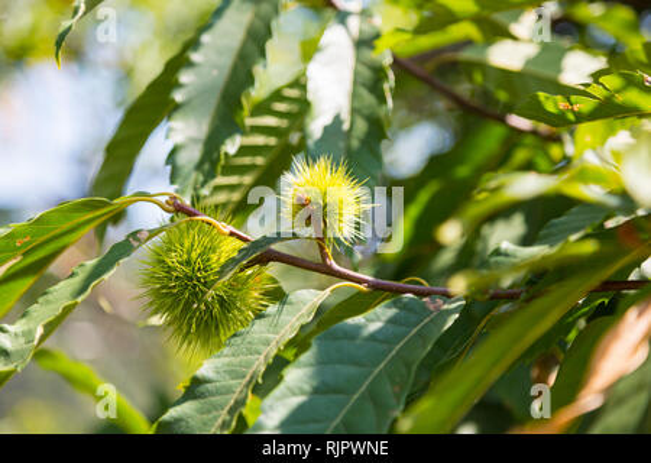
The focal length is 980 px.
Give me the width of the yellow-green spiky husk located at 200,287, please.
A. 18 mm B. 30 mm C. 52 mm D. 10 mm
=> C
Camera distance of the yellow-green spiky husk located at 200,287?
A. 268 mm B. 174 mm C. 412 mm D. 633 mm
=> C
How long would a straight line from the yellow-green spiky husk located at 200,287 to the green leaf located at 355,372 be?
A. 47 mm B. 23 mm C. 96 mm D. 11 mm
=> C
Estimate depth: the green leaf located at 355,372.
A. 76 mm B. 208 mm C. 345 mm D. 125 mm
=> C
